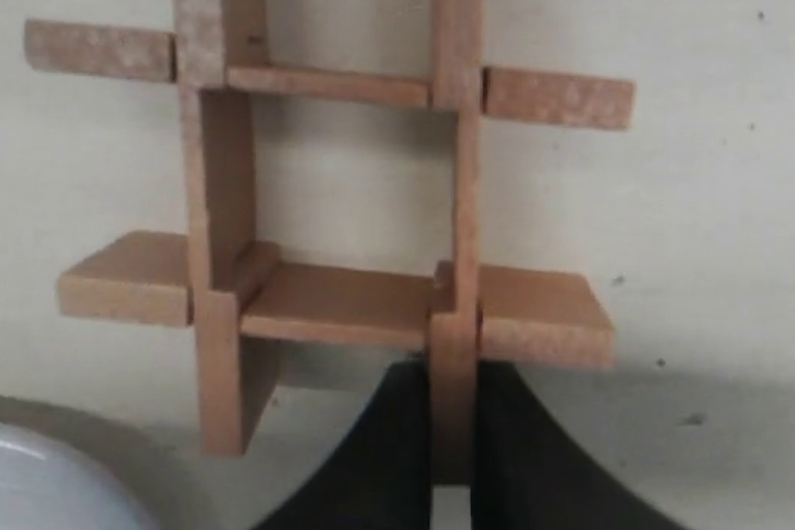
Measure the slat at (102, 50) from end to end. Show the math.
Real size ~ 1.8 cm
Edges: (24, 43), (174, 58)
Size in the image = sqrt((174 - 24)**2 + (58 - 43)**2) = 151 px
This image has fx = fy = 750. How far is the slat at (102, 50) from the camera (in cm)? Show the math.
Depth = focal length * real size / size in the image = 750 * 1.8 / 151 = 8.9 cm
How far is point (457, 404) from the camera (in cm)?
10.2
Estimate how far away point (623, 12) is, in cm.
11.3
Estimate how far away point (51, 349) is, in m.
0.131
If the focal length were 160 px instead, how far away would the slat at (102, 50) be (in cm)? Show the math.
Depth = focal length * real size / size in the image = 160 * 1.8 / 151 = 1.9 cm
